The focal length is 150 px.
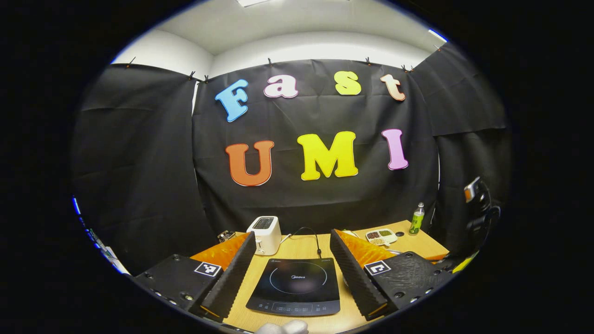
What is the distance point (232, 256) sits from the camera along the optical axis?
0.295 ft

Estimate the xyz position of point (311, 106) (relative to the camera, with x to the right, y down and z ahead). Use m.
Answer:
(0.094, -0.449, 0.849)

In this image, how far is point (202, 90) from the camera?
84.3cm

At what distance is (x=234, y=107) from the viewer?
2.844 ft

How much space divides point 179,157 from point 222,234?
1.866 feet

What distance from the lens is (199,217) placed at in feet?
2.480

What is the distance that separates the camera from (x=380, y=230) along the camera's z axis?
0.651 meters

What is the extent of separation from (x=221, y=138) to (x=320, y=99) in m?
0.703

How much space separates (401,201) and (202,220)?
51.86 inches

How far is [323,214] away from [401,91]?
1.217 metres

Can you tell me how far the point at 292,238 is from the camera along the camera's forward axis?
2.409 ft

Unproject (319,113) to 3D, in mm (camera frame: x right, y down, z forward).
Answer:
(141, -389, 846)

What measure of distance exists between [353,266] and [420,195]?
1.121m

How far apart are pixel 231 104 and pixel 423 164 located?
145.3 cm

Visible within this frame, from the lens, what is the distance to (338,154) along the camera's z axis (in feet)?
2.748

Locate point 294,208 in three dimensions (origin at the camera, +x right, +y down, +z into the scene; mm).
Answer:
(-7, 262, 843)

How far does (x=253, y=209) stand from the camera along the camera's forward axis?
851mm

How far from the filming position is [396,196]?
0.795 meters
